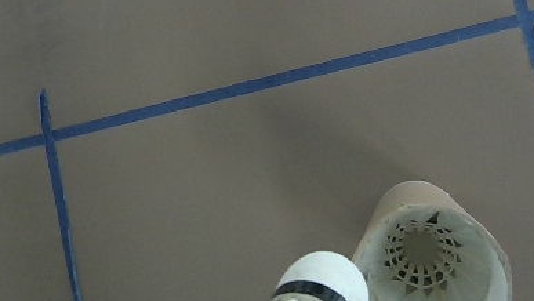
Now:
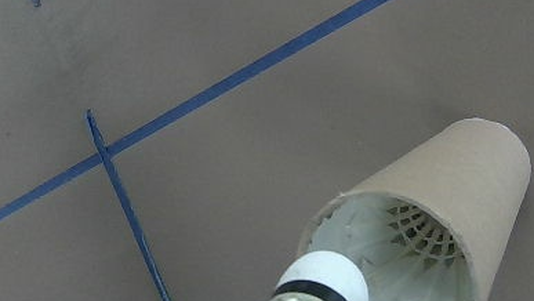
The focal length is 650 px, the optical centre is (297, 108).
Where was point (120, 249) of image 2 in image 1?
[38, 236]
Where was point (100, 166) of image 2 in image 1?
[40, 147]
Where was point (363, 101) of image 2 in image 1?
[328, 144]
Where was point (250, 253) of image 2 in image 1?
[181, 264]
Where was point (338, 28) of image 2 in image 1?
[321, 75]
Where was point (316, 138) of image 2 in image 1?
[276, 168]
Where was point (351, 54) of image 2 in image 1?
[327, 100]
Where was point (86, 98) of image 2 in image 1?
[44, 77]
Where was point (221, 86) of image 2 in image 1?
[194, 99]
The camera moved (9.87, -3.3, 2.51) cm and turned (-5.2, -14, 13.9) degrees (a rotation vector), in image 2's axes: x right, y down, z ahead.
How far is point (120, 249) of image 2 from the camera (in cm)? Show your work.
Same point in image 1: (38, 236)
Lens distortion: small
Corrected for the turn = (38, 236) rotated by (5.2, 14, -13.9) degrees = (238, 206)
Parallax in x = 238 - 120 = 118 px
Pixels from centre = 238 - 297 = -59 px
Depth = (focal length · move right - pixels from centre · move ahead) / parallax = (650 · 9.87 - (-59) · 2.51) / 118 = (6415.5 - (-148.09)) / 118 = 6563.59 / 118 = 55.6 cm
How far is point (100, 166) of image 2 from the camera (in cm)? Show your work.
Same point in image 1: (40, 147)
Lens distortion: small
Corrected for the turn = (40, 147) rotated by (5.2, 14, -13.9) degrees = (219, 126)
Parallax in x = 219 - 100 = 119 px
Pixels from centre = 219 - 297 = -78 px
Depth = (focal length · move right - pixels from centre · move ahead) / parallax = (650 · 9.87 - (-78) · 2.51) / 119 = (6415.5 - (-195.78)) / 119 = 6611.28 / 119 = 55.6 cm
